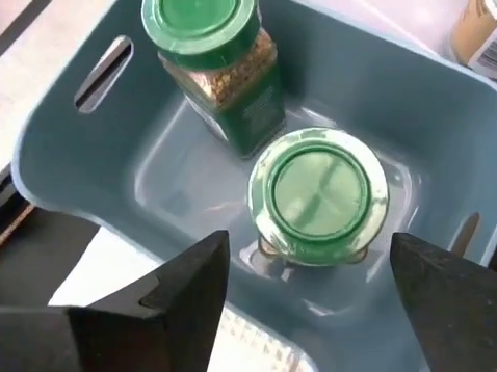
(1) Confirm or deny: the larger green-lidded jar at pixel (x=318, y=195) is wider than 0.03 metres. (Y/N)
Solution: Y
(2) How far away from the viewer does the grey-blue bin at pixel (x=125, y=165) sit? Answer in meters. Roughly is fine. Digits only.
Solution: 0.22
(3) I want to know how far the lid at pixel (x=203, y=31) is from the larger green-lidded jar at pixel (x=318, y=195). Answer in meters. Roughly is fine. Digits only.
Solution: 0.07
